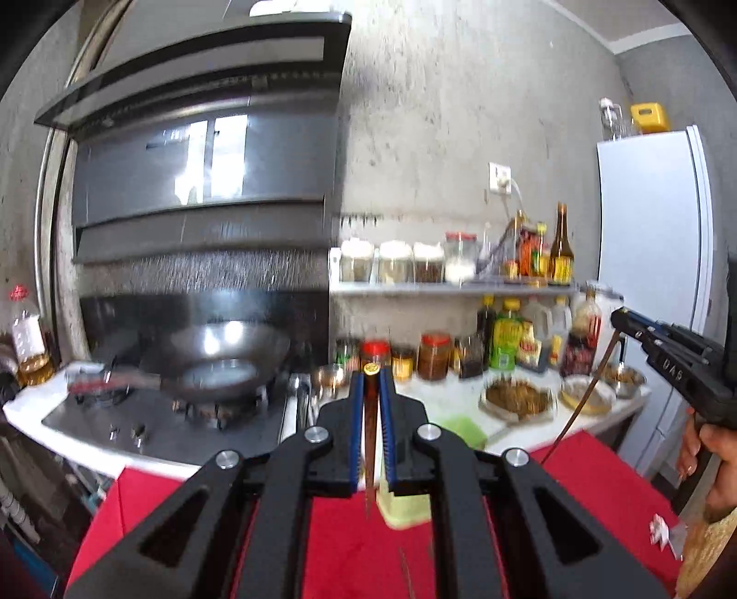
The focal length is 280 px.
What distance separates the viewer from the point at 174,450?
0.416 metres

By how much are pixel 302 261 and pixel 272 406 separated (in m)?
0.384

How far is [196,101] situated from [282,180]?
362mm

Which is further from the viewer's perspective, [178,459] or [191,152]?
[191,152]

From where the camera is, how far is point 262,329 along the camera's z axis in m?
0.715

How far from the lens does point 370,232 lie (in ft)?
2.476

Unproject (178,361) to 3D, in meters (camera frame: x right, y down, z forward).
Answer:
(-0.480, 0.130, 0.600)

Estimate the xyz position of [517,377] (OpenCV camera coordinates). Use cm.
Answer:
(48.4, 21.5, 81.0)

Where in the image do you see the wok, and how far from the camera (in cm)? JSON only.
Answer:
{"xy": [226, 364], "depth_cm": 66.7}

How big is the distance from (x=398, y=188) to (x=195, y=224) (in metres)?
0.566

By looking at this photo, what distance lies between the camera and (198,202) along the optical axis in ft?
1.979

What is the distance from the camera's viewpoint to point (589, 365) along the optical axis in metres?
0.696

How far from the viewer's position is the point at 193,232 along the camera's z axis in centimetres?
63.9

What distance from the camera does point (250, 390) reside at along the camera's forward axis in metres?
0.512

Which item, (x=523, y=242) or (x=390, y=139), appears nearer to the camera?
(x=390, y=139)

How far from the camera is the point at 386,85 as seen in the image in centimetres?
64.5

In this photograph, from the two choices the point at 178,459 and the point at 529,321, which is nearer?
the point at 178,459

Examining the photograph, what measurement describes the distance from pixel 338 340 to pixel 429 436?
2.339ft

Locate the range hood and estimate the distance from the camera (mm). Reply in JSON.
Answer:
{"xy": [203, 152], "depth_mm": 565}
